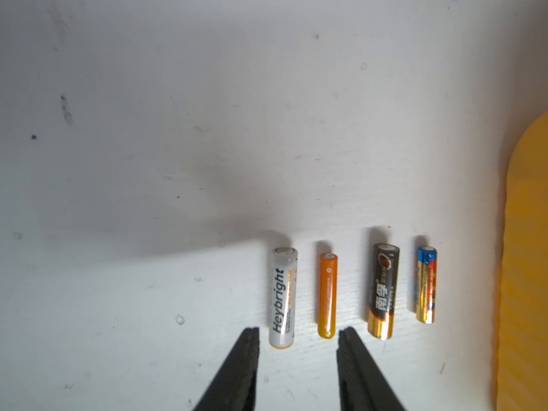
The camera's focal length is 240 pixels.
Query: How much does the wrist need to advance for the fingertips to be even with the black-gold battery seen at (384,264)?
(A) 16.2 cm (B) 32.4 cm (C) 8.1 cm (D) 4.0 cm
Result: D
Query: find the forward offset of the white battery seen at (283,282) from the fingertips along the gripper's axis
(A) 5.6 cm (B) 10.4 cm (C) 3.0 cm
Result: C
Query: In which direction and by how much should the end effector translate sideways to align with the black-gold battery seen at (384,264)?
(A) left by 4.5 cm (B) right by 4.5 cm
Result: B
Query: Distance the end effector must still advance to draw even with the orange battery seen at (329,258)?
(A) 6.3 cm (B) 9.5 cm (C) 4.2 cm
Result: C
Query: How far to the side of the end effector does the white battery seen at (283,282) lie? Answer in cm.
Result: Left by 0.9 cm
